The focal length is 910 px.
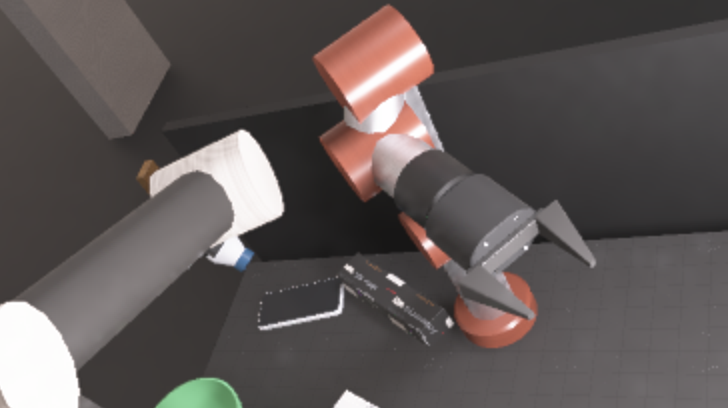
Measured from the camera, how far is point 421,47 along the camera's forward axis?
847mm

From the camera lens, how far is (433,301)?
1251 mm

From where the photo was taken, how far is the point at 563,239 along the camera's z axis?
0.775 m

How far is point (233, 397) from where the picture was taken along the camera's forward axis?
1278 millimetres

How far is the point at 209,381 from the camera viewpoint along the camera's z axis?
50.95 inches

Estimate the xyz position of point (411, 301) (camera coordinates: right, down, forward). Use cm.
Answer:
(6.1, 13.4, 126.6)

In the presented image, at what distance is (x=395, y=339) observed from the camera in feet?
4.212

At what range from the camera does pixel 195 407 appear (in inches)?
51.85

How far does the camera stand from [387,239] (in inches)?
56.60

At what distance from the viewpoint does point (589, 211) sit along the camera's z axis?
1.276 metres
